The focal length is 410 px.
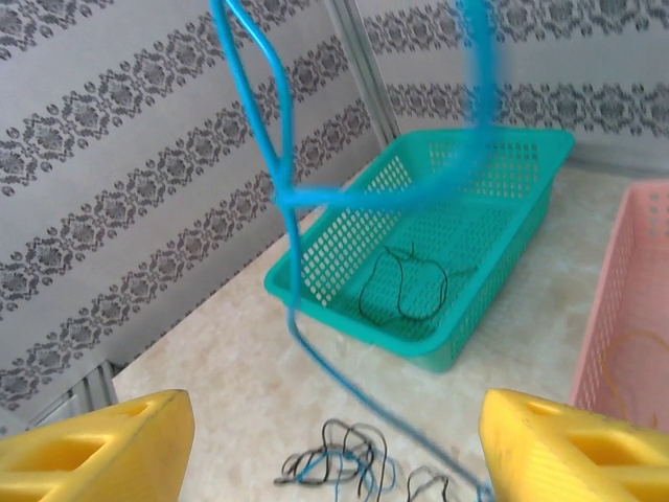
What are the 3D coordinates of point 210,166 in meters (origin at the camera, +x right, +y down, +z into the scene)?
(-0.221, -0.158, 0.731)

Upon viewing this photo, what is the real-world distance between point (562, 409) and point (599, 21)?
0.578m

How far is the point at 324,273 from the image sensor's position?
0.574 metres

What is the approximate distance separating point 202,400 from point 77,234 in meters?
0.331

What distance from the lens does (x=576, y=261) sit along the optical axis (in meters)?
0.477

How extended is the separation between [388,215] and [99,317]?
51.8cm

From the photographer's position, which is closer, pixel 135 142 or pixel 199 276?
pixel 135 142

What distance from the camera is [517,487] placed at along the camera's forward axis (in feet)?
0.251

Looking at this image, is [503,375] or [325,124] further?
[325,124]

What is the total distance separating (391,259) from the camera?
0.603m

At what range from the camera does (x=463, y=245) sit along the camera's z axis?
0.565m

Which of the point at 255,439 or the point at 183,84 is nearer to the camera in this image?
the point at 255,439

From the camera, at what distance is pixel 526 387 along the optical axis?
0.398 metres

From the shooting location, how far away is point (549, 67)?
565mm

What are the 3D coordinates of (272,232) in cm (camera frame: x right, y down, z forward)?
(-12.8, -4.7, 84.6)

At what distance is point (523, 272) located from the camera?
497 millimetres

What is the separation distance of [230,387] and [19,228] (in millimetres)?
389
